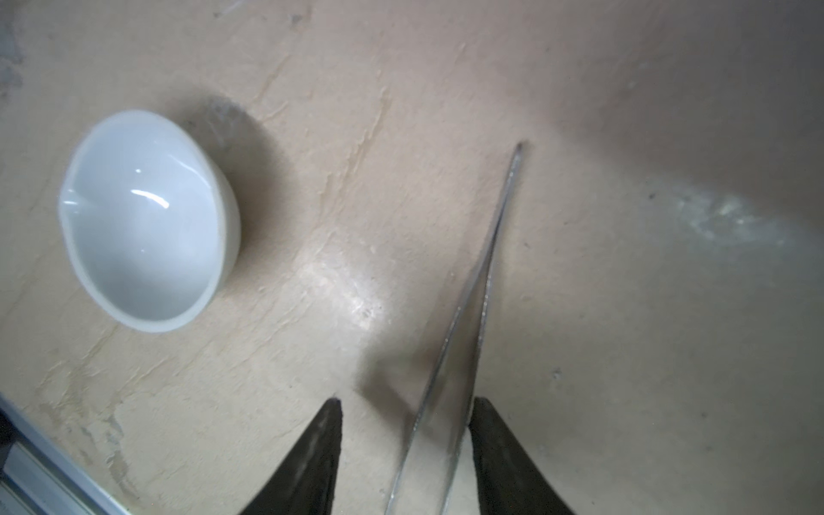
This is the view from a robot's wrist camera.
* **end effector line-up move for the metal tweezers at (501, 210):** 1.2 inches right, then 2.2 inches up.
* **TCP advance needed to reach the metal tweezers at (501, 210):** 1.1 inches.
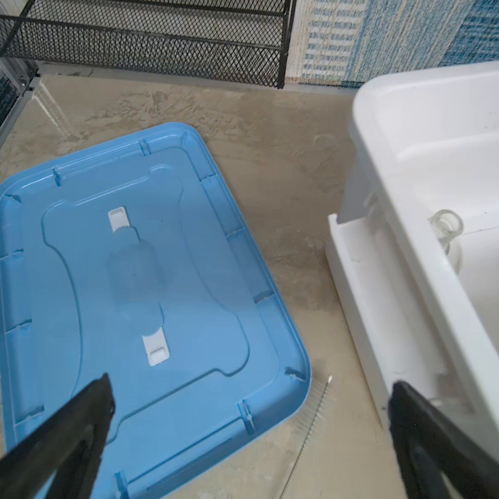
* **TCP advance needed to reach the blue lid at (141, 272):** 7.3 inches.
